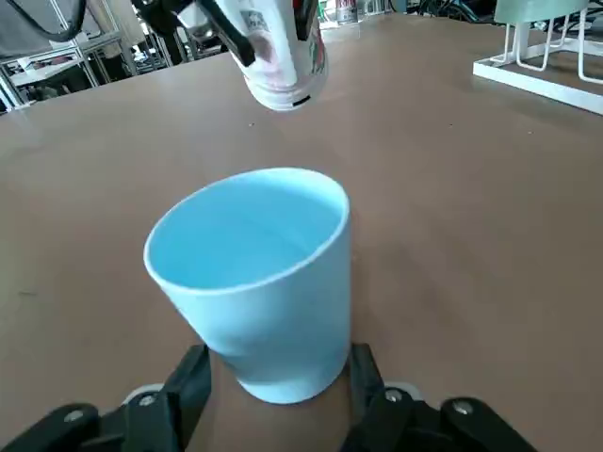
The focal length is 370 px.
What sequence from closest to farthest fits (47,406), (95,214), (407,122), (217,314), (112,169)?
(217,314)
(47,406)
(95,214)
(407,122)
(112,169)

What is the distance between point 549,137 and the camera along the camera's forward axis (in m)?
0.305

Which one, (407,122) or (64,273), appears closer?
(64,273)

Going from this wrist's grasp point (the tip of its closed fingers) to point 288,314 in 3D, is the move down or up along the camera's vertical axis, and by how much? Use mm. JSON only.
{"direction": "up", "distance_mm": 27}

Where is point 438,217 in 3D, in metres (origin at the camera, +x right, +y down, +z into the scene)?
(0.092, -0.006, 0.246)

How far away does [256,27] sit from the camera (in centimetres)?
18.3

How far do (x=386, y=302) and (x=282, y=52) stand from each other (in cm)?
14.5

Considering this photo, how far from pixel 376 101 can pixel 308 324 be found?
0.404 metres

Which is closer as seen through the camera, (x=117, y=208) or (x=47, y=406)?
(x=47, y=406)

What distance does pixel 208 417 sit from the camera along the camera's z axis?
16.3cm

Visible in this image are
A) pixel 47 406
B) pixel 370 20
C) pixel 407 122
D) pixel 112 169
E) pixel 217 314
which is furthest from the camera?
pixel 370 20

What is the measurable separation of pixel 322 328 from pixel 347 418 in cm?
5.0

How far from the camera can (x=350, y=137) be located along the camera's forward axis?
386 millimetres

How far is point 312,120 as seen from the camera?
0.454 meters

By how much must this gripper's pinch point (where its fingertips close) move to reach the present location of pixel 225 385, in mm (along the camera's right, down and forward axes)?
(-28, 21, 19)

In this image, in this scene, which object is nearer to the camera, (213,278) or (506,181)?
(213,278)

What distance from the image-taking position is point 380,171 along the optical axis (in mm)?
314

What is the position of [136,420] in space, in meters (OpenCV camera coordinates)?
(-0.043, 0.050, 0.094)

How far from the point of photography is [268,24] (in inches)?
7.09

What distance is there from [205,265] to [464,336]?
0.124 metres

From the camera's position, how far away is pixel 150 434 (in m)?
0.084

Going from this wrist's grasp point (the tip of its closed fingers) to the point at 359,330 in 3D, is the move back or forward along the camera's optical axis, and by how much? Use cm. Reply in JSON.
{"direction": "forward", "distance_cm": 2.9}

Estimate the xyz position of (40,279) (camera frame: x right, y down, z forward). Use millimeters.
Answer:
(-207, 41, 285)

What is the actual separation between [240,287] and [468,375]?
11.2cm

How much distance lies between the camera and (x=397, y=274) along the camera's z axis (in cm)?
21.1

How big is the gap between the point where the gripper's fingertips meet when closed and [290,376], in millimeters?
15

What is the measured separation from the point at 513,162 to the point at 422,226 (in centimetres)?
10.7
